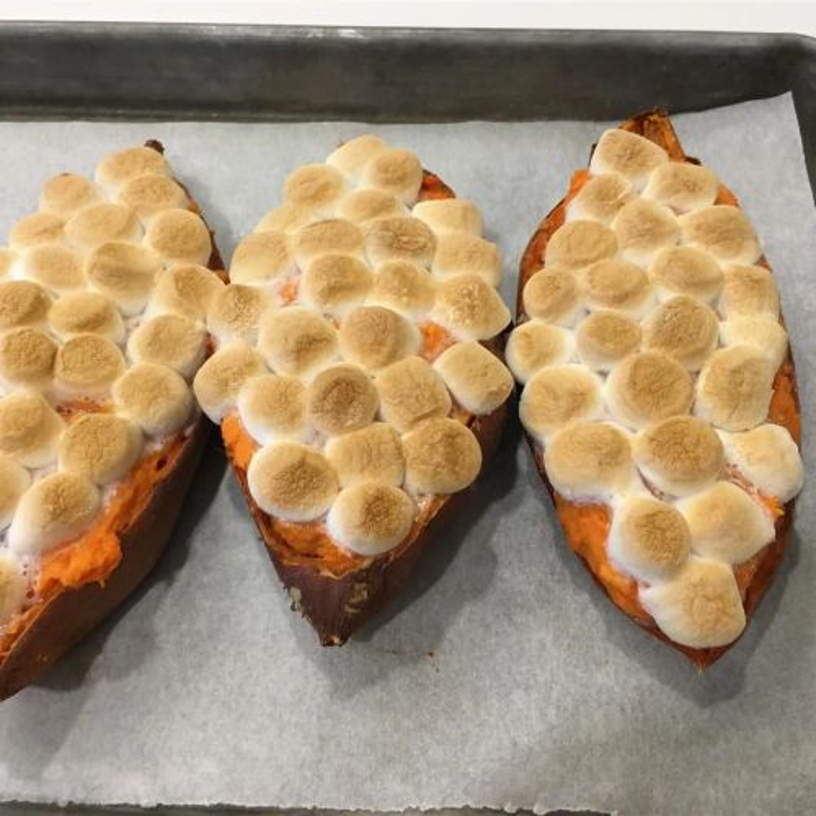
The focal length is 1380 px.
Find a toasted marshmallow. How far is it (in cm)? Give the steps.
Pixel: (697, 606)
Edges: (640, 598), (745, 612)
Apparent size = √((745 - 640)² + (612 - 598)²) = 106 px
Real size ≈ 2.4 cm
Distance = focal length × real size / apparent size = 1380 × 2.4 / 106 = 31.2 cm
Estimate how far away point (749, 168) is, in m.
0.40
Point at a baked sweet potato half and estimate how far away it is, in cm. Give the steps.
Pixel: (660, 390)
Edges: (620, 126), (704, 665)
Apparent size = √((704 - 620)² + (665 - 126)²) = 546 px
Real size ≈ 13.1 cm
Distance = focal length × real size / apparent size = 1380 × 13.1 / 546 = 33.1 cm
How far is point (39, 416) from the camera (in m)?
0.32
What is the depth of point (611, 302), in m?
0.34
